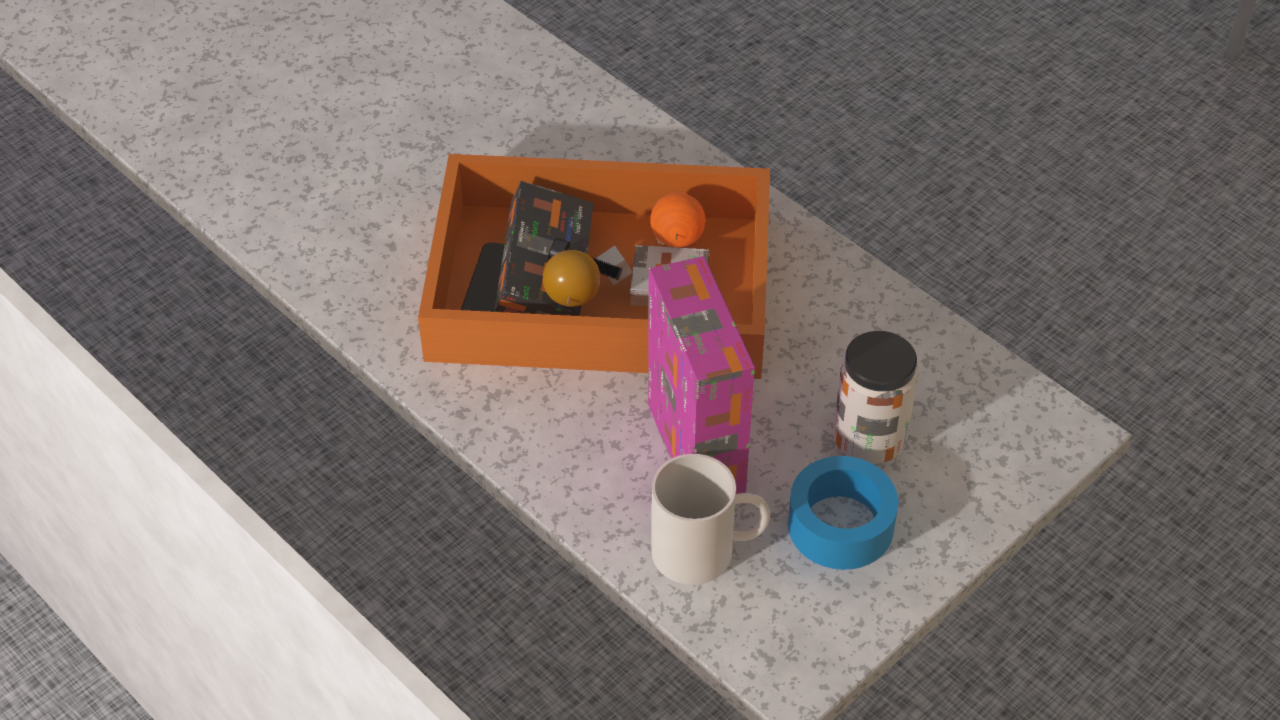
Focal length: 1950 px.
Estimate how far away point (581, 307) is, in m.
2.25
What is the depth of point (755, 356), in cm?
215.0
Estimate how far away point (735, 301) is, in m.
2.25
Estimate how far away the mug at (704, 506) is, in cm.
203.6
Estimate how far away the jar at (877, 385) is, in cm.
217.3
